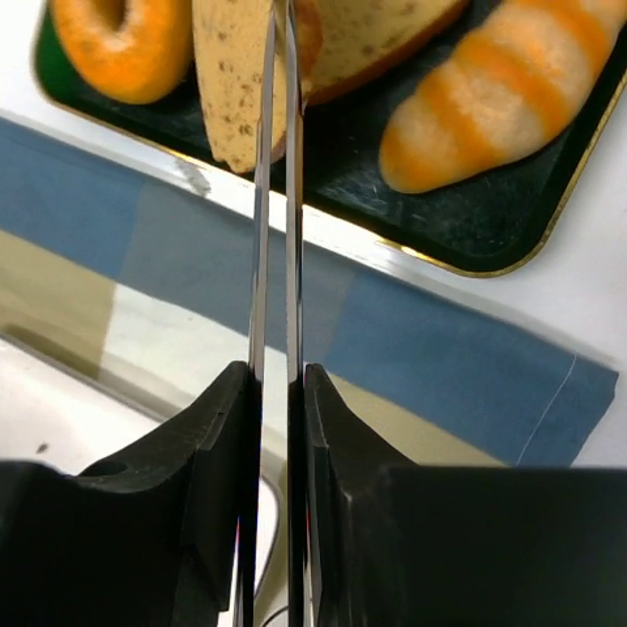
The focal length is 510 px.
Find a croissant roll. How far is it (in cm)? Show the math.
Position in the image: (507, 92)
Endpoints: (460, 42), (556, 135)
Span in the image = sqrt((556 - 460)^2 + (135 - 42)^2) = 134 px
Actual span ≈ 5.9 cm
Distance from the camera = focal length * actual span / span in the image = 510 * 5.9 / 134 = 22.5 cm
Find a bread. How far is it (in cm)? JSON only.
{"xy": [234, 92], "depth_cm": 23.2}
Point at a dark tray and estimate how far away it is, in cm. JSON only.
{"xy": [481, 235], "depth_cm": 25.4}
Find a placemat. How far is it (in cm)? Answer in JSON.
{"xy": [38, 196], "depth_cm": 32.9}
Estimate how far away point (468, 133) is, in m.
0.222
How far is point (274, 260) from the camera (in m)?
0.285
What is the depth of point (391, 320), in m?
0.265
